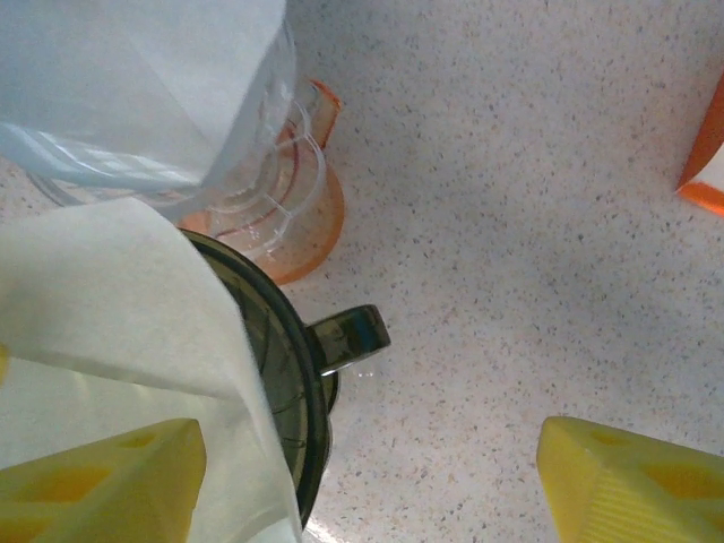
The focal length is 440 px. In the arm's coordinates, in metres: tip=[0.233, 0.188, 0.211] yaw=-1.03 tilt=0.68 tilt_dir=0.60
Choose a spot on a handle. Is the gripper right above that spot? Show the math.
Handle: pixel (353, 334)
Going straight down, the gripper lands at: (385, 395)
Error right in the picture: about -0.005 m
Error up in the picture: about 0.024 m
Picture right, in the arm's axes = (cos(yaw), sin(yaw)) = (cos(-1.03), sin(-1.03)) = (0.515, -0.857)
Picture up, in the arm's axes = (-sin(yaw), cos(yaw)) = (0.857, 0.515)
Move = error right * picture right + error up * picture up = -0.005 * (0.515, -0.857) + 0.024 * (0.857, 0.515) = (0.018, 0.017) m
Goal = tip + move = (0.233, 0.188) + (0.018, 0.017) = (0.251, 0.205) m
Distance to move = sqrt(0.018^2 + 0.017^2) = 0.025 m
Lined up (within 0.02 m)? 0.025 >= 0.02, so no
